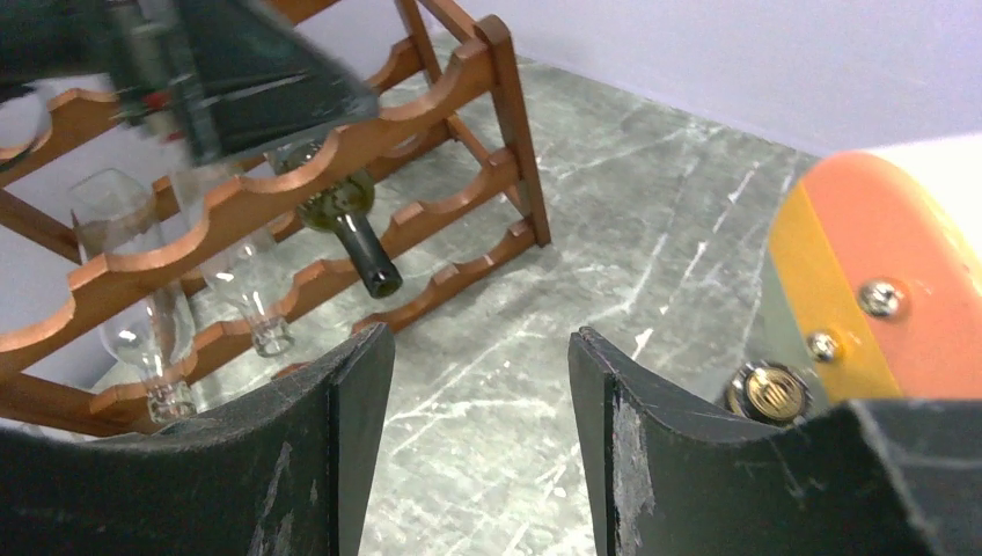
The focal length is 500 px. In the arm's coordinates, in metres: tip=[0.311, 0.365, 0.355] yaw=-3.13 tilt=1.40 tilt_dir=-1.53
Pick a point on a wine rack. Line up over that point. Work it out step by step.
Wine rack: at (380, 144)
Where the gripper would land: (567, 491)
Offset right in the image ≈ -0.100 m
Offset up in the image ≈ 0.198 m
Image right, in the arm's axes = (cos(yaw), sin(yaw)) = (cos(-3.13), sin(-3.13)) = (-1.000, -0.012)
Image up, in the arm's axes = (-sin(yaw), cos(yaw)) = (0.012, -1.000)
Move = offset right × image right + offset up × image up = -0.100 × (-1.000, -0.012) + 0.198 × (0.012, -1.000) = (0.102, -0.197) m
Target = tip + move = (0.311, 0.365) + (0.102, -0.197) = (0.413, 0.168) m
Length of the move = √(0.102² + (-0.197)²) = 0.222 m
Lined up already (within 0.02 m)? 0.222 ≥ 0.02, so no
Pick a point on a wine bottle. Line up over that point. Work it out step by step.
Wine bottle: at (332, 213)
Where the gripper would land: (567, 491)
Offset right in the image ≈ -0.170 m
Offset up in the image ≈ 0.199 m
Image right, in the arm's axes = (cos(yaw), sin(yaw)) = (cos(-3.13), sin(-3.13)) = (-1.000, -0.012)
Image up, in the arm's axes = (-sin(yaw), cos(yaw)) = (0.012, -1.000)
Move = offset right × image right + offset up × image up = -0.170 × (-1.000, -0.012) + 0.199 × (0.012, -1.000) = (0.172, -0.197) m
Target = tip + move = (0.311, 0.365) + (0.172, -0.197) = (0.483, 0.168) m
Length of the move = √(0.172² + (-0.197)²) = 0.262 m
Lined up already (within 0.02 m)? 0.262 ≥ 0.02, so no
